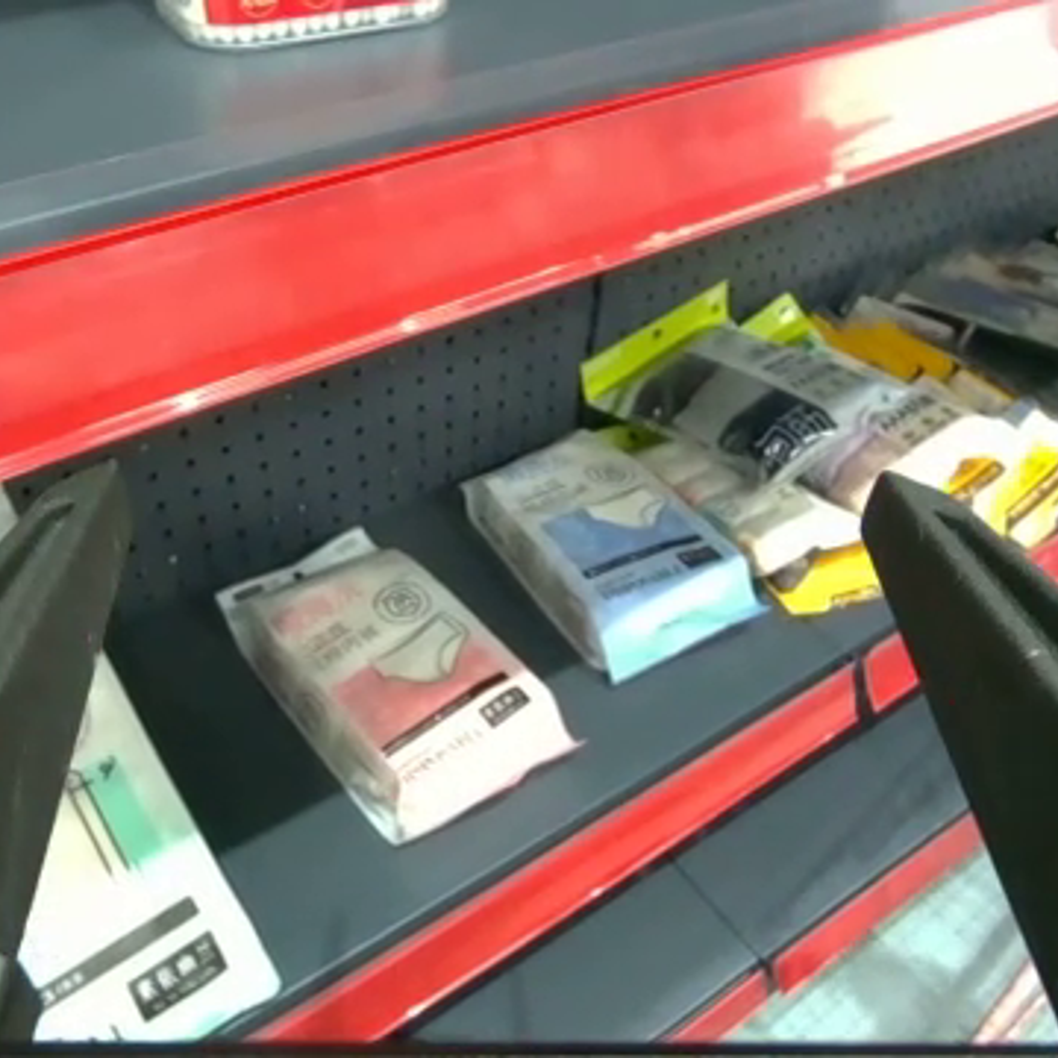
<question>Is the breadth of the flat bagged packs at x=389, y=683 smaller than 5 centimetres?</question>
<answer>No.</answer>
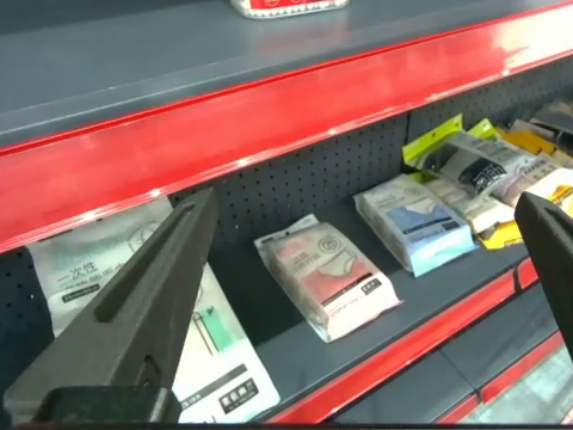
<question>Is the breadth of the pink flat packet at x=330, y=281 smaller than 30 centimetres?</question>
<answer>Yes.</answer>
